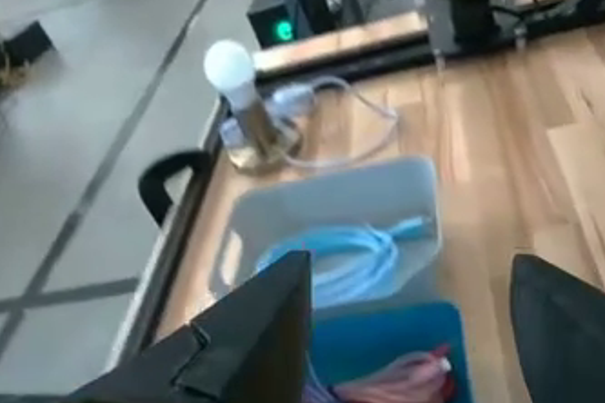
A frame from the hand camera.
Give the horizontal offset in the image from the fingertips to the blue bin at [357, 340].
1.7 cm to the left
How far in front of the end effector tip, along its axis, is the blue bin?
29.1 cm
